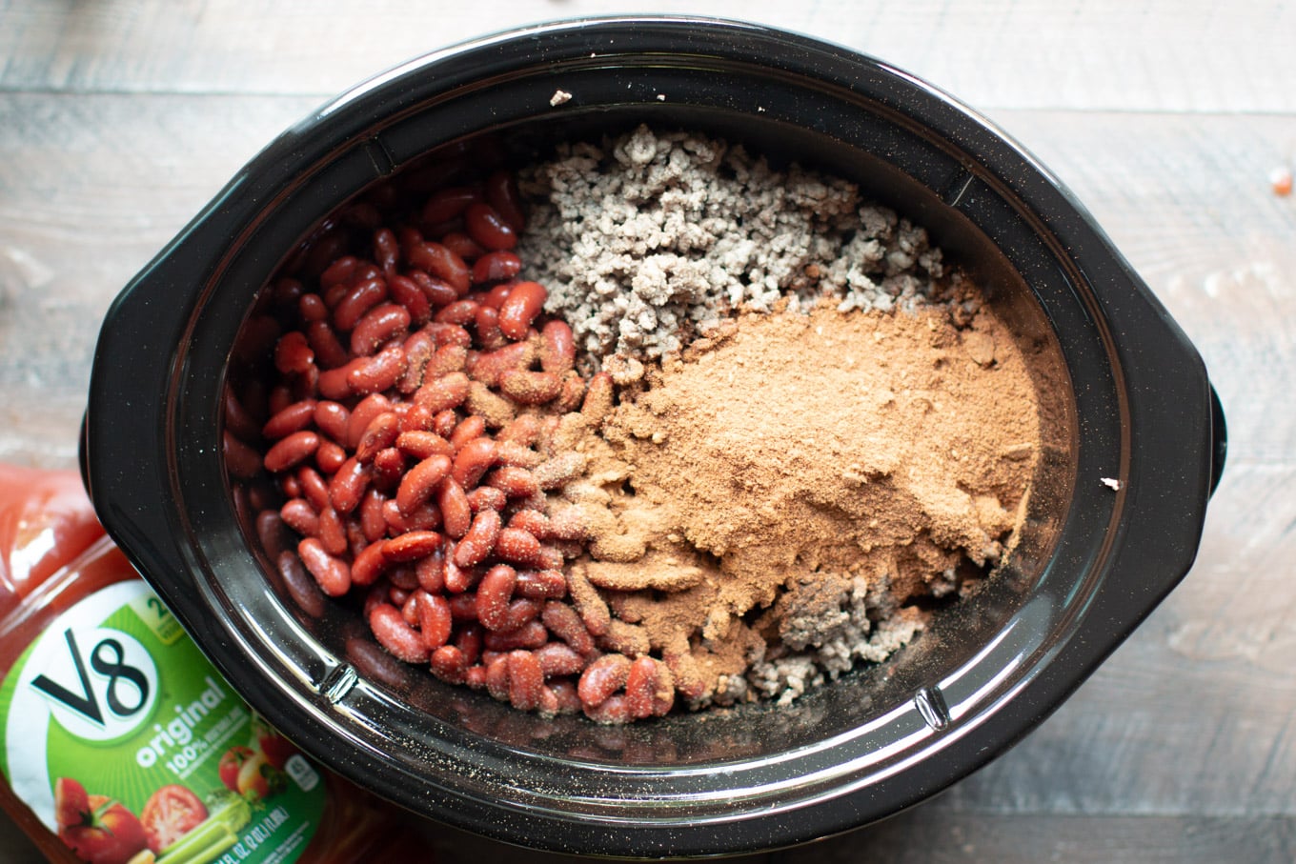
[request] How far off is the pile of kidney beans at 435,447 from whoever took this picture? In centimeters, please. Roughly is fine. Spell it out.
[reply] thirty-eight centimetres
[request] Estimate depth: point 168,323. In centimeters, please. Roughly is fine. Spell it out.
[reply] thirty-five centimetres
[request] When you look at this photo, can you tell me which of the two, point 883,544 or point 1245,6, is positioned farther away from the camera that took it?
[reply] point 1245,6
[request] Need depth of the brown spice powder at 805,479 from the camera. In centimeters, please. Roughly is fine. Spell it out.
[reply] thirty-eight centimetres
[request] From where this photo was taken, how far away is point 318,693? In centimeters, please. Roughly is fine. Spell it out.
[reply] thirty-seven centimetres
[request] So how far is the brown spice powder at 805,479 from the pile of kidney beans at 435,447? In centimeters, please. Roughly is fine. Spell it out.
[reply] eleven centimetres
